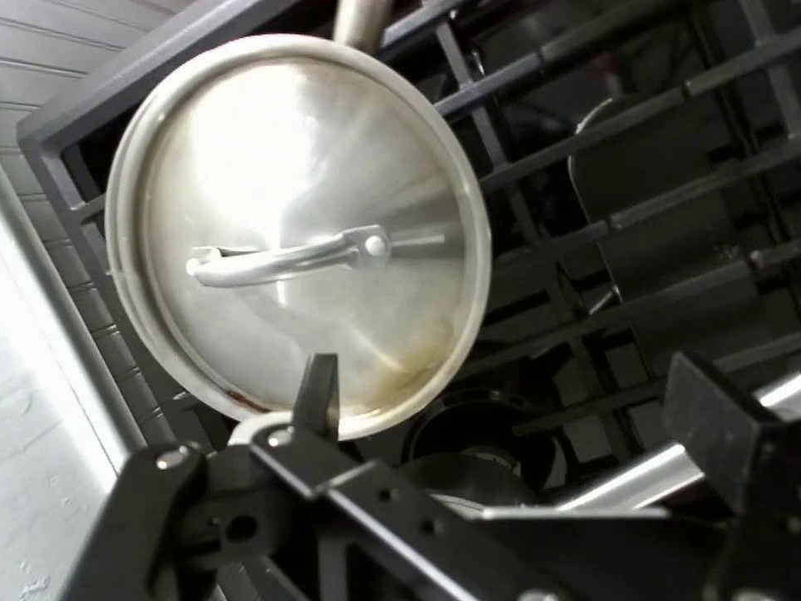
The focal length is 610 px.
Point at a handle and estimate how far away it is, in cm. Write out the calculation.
Position in the image: (224, 268)
Edges: (187, 271), (391, 244)
Size in the image = √((391 - 187)² + (271 - 244)²) = 206 px
True size ≈ 8.9 cm
Distance = focal length · true size / size in the image = 610 · 8.9 / 206 = 26.4 cm
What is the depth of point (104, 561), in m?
0.084
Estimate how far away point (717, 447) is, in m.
0.137
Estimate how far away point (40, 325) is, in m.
0.483
